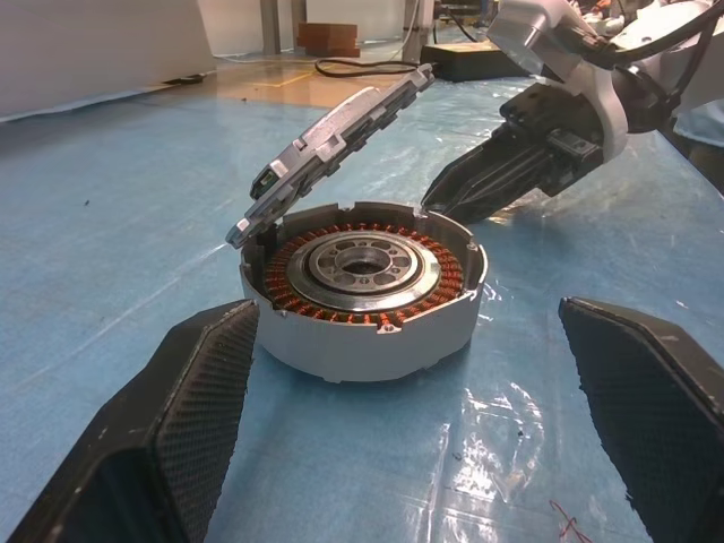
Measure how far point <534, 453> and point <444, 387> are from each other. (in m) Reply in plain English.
Around 0.036 m.

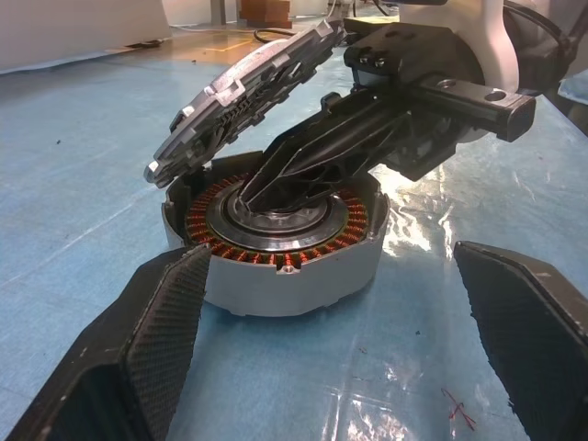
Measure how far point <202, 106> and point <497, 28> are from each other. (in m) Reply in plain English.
Around 0.113 m.

